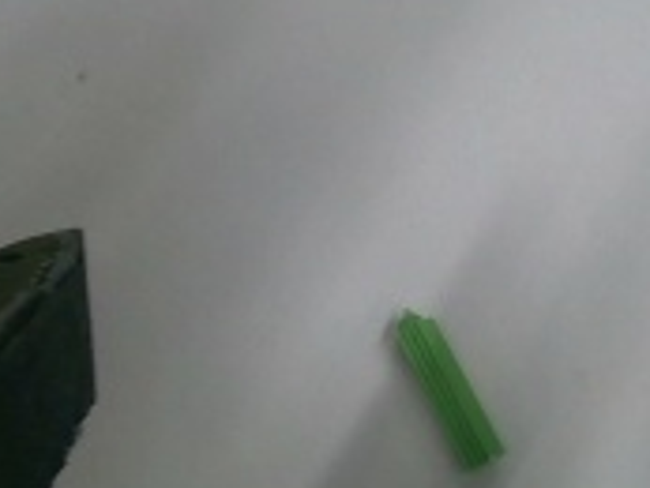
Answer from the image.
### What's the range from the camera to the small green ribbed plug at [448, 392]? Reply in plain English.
The camera is 131 mm from the small green ribbed plug at [448, 392].

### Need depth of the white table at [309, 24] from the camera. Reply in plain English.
I'd say 154 mm.

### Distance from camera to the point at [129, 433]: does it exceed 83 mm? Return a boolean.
True

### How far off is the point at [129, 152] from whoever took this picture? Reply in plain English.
The camera is 141 mm from the point at [129, 152].

